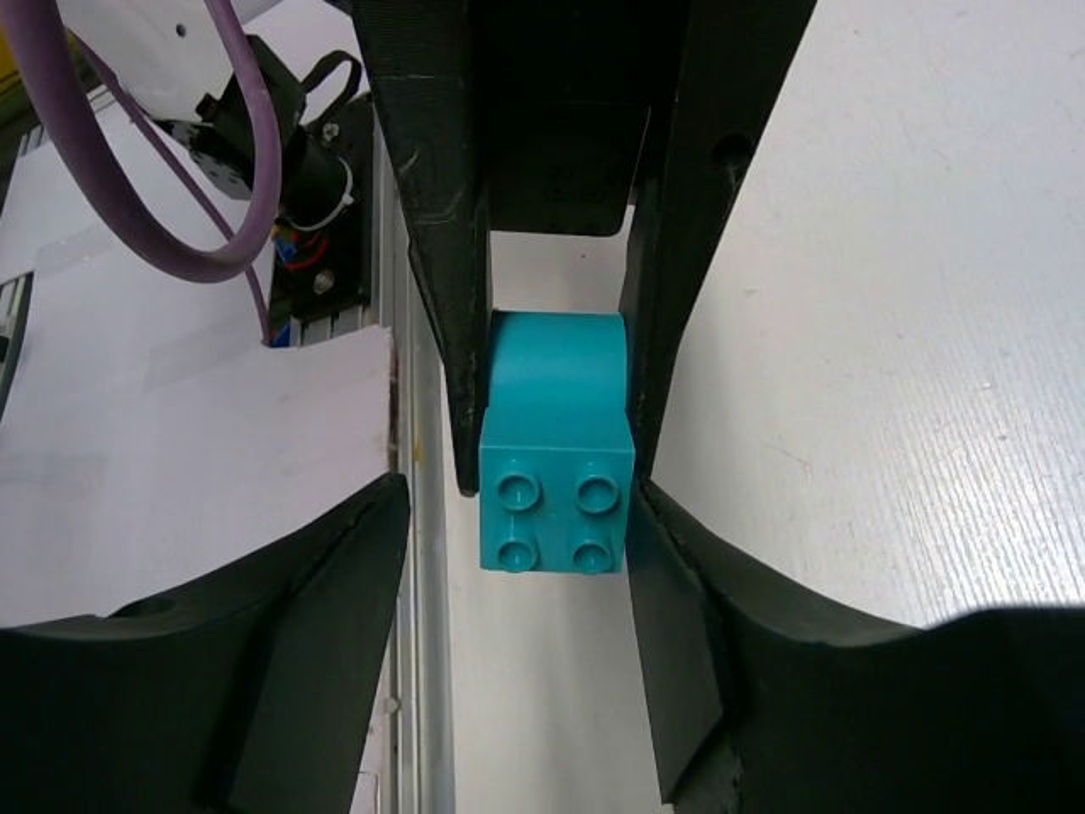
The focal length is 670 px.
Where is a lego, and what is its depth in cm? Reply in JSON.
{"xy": [555, 450], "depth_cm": 13.4}
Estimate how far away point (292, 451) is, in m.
0.480
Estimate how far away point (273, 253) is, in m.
0.562
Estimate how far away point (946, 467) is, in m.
0.297
